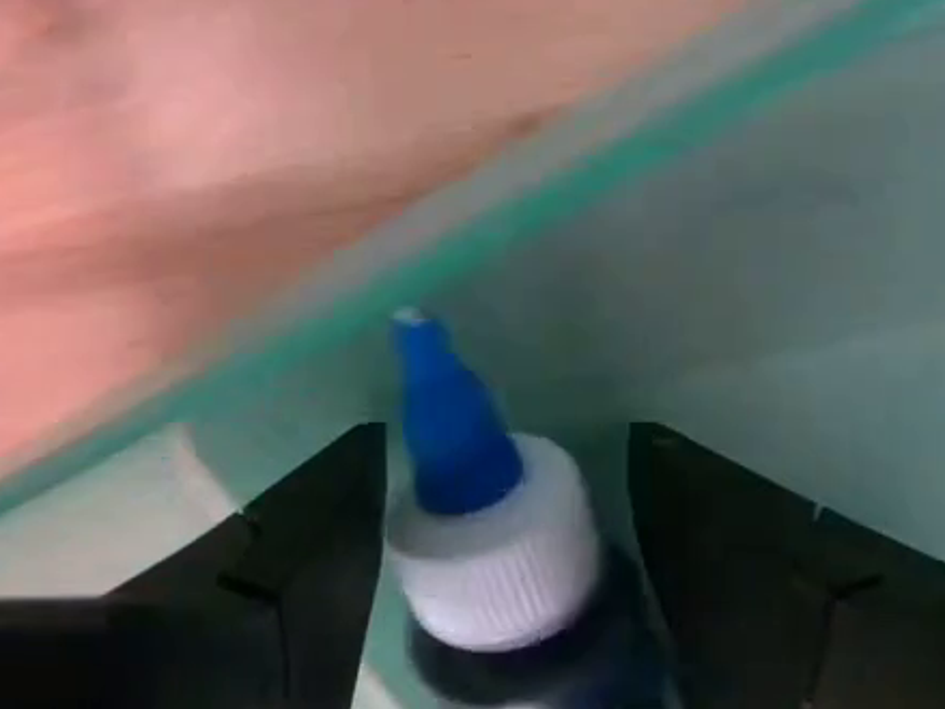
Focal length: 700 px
### Can you see if the blue nozzle at pixel 435,425 is left of the fingertips? Return a boolean.
True

### Quick one: depth of the blue nozzle at pixel 435,425, in mm?
About 96 millimeters

### My hand camera: how far up or down to the blue nozzle at pixel 435,425 from my aim, in mm?
Up: 10 millimeters

